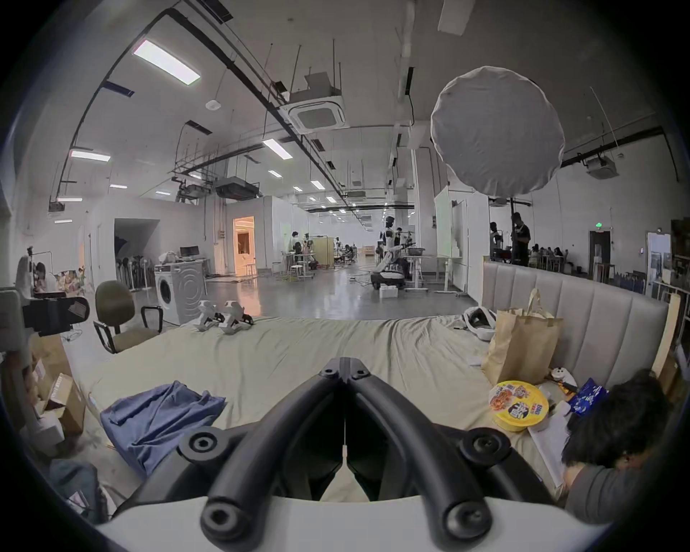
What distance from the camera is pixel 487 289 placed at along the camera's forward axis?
3.342 feet

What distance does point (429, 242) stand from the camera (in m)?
5.61

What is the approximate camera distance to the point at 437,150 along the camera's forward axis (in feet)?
3.41

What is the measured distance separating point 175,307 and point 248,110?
216.73 inches

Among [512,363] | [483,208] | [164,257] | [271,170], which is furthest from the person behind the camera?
[271,170]

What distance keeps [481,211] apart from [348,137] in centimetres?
581.4

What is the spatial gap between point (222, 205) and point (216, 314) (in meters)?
7.58

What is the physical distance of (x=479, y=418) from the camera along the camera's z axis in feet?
1.25

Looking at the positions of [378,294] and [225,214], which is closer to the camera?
[378,294]

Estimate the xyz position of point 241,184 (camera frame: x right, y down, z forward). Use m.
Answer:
(-3.539, -3.121, 5.962)

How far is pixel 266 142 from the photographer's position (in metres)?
3.73

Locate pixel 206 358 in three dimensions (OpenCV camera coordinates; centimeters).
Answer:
(-60.8, 36.0, 71.8)

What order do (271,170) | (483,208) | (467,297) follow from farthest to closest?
(271,170)
(467,297)
(483,208)

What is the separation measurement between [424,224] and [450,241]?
2150 millimetres

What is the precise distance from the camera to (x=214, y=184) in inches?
221.48

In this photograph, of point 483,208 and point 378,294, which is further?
point 378,294

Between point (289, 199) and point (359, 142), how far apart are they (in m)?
3.56

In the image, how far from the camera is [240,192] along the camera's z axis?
20.688 feet

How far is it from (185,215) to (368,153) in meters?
7.36

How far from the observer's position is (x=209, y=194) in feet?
20.63

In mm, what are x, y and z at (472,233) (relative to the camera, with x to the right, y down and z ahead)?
(2121, -713, 2954)

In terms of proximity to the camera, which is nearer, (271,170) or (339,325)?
(339,325)

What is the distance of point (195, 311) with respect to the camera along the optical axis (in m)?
2.38
